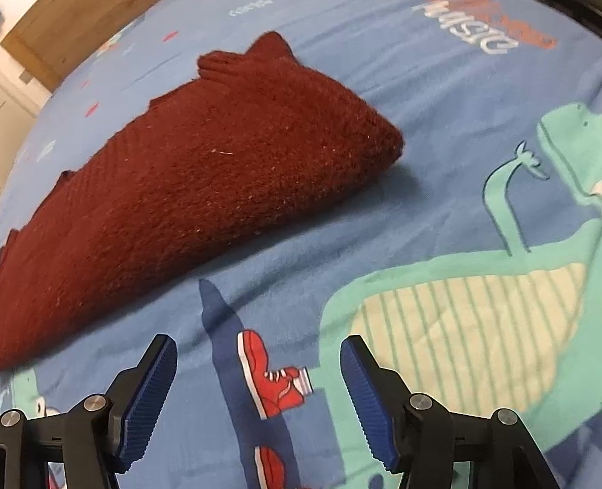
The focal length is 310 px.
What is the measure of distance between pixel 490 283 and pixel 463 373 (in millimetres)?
45

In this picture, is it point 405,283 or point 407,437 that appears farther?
point 405,283

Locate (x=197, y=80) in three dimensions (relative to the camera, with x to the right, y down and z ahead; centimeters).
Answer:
(-9.5, -16.1, 26.5)

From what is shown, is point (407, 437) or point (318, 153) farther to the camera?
point (318, 153)

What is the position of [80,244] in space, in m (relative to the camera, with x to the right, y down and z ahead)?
(-0.166, -0.001, 0.197)

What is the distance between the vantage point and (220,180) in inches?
7.01

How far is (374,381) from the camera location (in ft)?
0.281

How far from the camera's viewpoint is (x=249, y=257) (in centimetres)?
18.5

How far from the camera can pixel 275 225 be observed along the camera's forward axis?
17.6 centimetres

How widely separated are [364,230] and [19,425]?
17.4 cm

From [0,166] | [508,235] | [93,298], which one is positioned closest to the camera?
[508,235]

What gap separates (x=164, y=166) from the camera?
0.640 feet

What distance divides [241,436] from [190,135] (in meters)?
0.198

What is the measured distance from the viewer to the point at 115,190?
8.33 inches

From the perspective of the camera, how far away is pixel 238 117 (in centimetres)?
20.6

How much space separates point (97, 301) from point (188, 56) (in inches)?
17.33

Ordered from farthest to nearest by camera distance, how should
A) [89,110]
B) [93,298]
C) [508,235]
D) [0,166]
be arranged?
[0,166] → [89,110] → [93,298] → [508,235]

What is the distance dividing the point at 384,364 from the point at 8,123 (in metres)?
2.149

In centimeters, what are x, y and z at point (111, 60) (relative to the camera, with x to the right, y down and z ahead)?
(-60.3, -62.8, 77.7)

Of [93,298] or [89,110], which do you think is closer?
[93,298]

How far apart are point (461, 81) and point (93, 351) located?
0.356 meters

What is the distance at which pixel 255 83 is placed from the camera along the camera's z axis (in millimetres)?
209

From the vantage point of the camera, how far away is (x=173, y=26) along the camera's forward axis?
2.106ft
